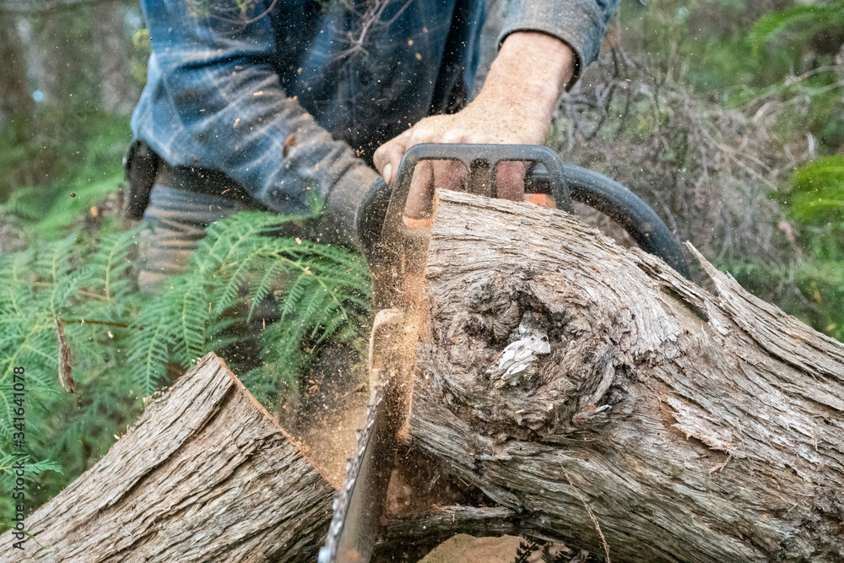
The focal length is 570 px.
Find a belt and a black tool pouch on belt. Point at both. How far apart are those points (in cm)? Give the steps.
Belt: pixel (200, 181), depth: about 81.3 cm
Black tool pouch on belt: pixel (139, 177), depth: about 83.7 cm
Offset in the image plane: about 9.9 cm
Depth offset = 83.7 - 81.3 = 2.4 cm
Total distance = sqrt(offset in the image plane^2 + depth offset^2) = sqrt(9.9^2 + 2.4^2) = 10.2 cm
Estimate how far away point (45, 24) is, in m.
0.936
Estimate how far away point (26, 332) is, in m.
0.803
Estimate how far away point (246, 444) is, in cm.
53.2
